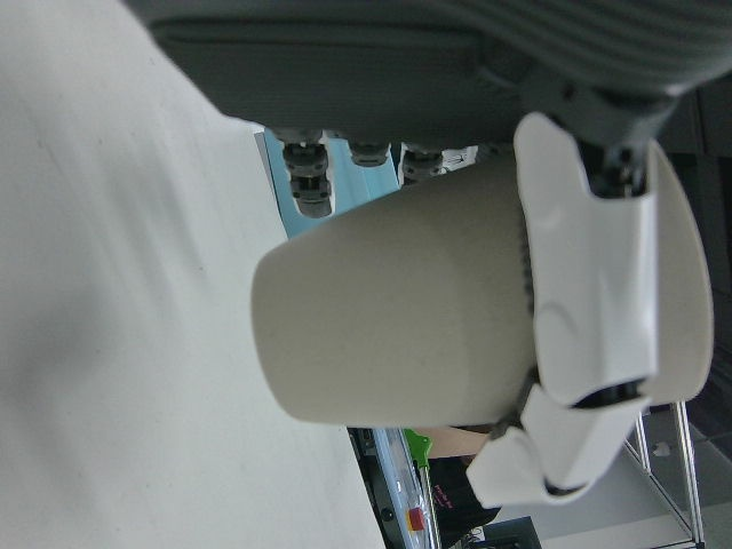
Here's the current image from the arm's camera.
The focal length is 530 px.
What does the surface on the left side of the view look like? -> A plain, white, smooth surface.
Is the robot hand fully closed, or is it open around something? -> Open around something.
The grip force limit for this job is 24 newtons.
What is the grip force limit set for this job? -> The grip force limit is 24 newtons.
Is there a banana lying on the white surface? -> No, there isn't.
What depth does the camera see pixel (121, 122) at? -> 26.3 cm
